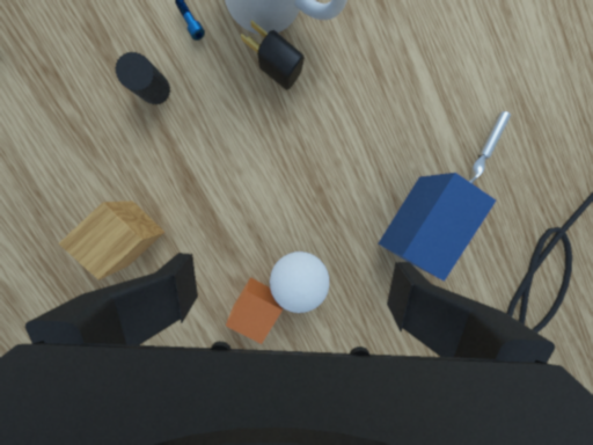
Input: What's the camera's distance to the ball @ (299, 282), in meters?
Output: 0.192 m
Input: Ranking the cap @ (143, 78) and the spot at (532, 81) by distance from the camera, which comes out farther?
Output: the spot at (532, 81)
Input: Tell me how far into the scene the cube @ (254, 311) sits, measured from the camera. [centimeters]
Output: 20.8 cm
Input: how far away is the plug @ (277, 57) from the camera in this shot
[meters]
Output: 0.188 m
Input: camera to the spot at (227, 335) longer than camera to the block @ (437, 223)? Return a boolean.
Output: true
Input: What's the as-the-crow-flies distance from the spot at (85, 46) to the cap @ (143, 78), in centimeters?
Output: 7.5 cm
